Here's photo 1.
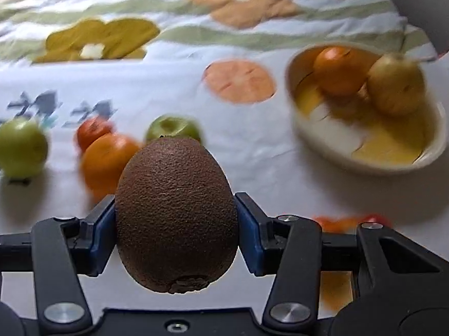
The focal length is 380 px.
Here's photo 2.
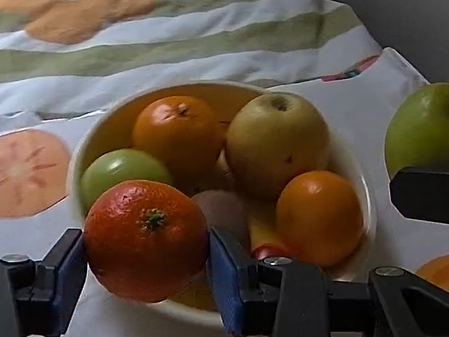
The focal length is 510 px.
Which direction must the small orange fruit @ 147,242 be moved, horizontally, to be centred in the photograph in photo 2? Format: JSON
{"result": "right"}
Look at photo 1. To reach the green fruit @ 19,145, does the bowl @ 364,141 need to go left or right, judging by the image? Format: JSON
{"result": "left"}
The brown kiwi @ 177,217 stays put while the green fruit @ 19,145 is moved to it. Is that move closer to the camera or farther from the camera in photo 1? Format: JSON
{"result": "closer"}
